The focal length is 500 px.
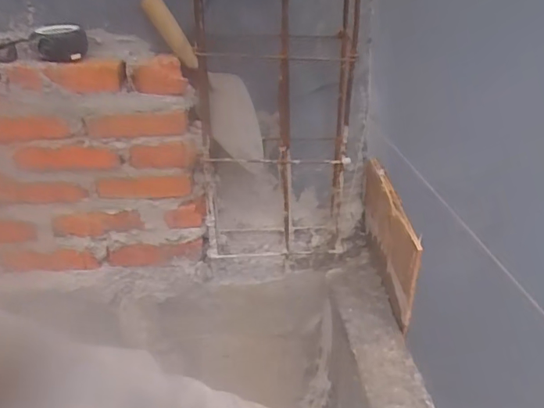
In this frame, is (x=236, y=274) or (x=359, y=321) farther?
(x=236, y=274)

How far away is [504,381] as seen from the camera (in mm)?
1182

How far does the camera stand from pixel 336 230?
888 mm

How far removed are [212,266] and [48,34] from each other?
44.0 centimetres

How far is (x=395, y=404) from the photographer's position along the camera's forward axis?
24.85 inches

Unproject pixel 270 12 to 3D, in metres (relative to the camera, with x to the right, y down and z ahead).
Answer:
(-0.003, -0.264, 0.682)

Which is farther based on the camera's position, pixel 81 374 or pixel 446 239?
pixel 446 239

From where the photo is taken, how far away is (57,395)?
281 mm

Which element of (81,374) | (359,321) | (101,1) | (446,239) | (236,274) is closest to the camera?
(81,374)

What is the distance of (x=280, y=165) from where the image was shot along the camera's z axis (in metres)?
0.769

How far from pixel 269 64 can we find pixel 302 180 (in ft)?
0.838

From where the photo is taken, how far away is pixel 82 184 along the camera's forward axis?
735mm

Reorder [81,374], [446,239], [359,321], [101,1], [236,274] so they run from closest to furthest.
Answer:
[81,374]
[101,1]
[359,321]
[236,274]
[446,239]

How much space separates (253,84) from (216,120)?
10.8cm

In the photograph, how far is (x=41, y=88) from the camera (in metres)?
0.644

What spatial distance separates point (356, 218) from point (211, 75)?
37.2cm

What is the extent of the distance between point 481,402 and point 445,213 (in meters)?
0.546

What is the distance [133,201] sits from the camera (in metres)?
0.759

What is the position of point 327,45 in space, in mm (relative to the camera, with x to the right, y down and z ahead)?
(81, -233, 732)

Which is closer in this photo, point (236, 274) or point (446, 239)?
point (236, 274)

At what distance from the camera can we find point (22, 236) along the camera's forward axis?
2.505ft

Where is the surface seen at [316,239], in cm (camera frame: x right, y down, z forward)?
(8.0, 6.5, 91.6)

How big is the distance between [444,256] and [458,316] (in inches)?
6.87
